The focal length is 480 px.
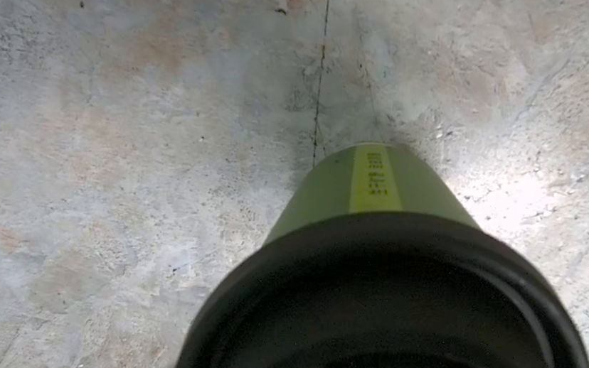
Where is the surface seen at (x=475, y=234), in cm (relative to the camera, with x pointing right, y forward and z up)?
(3.5, 8.6, -0.9)

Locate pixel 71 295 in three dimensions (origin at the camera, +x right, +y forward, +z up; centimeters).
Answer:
(-9.6, 23.2, -4.7)

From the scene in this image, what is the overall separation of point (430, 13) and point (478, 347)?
0.130 metres

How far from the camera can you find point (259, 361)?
8.3cm

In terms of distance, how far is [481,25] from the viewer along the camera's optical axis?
17.0 centimetres

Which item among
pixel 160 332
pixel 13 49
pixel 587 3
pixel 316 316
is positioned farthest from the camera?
pixel 160 332

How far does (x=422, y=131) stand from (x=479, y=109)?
2.4 cm

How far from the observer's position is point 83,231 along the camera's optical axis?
0.721 feet

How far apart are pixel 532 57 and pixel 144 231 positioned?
17.1 centimetres

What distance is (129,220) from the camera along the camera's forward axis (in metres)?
0.216

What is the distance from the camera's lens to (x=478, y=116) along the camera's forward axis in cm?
18.1

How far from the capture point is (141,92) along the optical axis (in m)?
0.196

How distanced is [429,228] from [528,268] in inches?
0.84

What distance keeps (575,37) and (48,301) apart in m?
0.245

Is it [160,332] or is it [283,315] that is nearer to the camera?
[283,315]

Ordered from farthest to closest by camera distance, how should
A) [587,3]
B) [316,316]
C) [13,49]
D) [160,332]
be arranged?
[160,332]
[13,49]
[587,3]
[316,316]

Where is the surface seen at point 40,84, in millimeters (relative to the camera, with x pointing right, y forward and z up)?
(-92, 201, 34)

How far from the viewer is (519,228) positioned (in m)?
0.193

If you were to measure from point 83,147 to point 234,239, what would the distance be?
0.219ft

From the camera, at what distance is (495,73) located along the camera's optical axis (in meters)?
0.175

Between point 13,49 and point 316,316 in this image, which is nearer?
point 316,316

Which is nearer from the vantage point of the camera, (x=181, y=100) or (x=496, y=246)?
(x=496, y=246)

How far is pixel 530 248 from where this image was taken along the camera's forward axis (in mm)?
195
